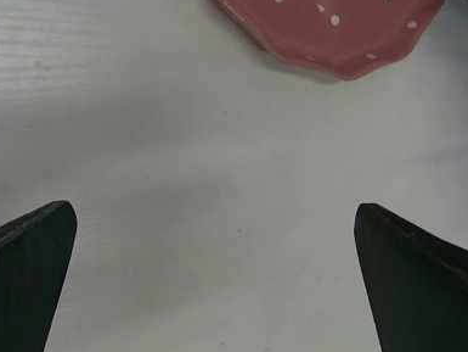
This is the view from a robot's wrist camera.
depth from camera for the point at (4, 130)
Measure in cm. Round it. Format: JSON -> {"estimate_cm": 23}
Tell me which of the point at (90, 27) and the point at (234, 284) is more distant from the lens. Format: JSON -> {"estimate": "point at (234, 284)"}
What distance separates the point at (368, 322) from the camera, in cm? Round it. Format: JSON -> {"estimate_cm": 37}
